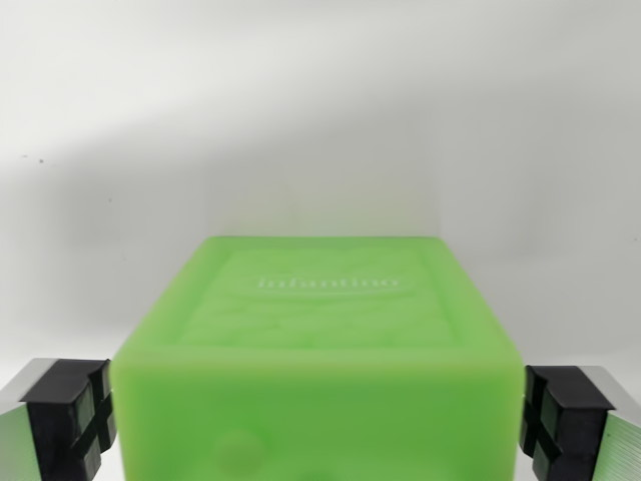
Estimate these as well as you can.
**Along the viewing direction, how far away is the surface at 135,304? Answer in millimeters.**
123 mm.

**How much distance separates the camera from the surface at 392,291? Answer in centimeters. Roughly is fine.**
9 cm.

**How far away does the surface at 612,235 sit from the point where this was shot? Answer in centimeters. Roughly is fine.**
12 cm.

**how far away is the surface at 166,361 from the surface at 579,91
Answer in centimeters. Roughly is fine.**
10 cm.

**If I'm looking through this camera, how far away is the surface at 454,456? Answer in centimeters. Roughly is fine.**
7 cm.

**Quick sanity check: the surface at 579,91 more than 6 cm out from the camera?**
Yes.

